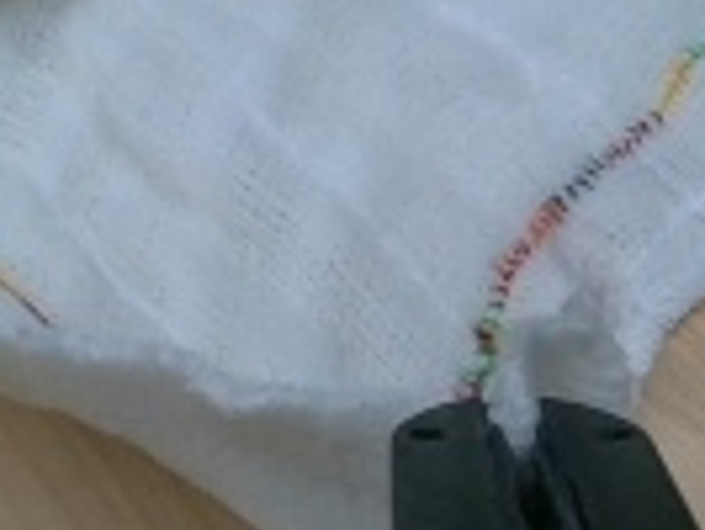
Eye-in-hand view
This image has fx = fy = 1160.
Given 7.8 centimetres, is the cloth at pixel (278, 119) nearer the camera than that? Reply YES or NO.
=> NO
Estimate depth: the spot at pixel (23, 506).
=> 15.5 centimetres
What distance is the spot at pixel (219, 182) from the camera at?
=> 18.5 centimetres
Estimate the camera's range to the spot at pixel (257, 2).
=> 20.5 centimetres
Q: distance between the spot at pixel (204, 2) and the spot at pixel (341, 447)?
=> 10.1 centimetres
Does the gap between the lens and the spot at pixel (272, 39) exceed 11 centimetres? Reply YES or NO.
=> YES
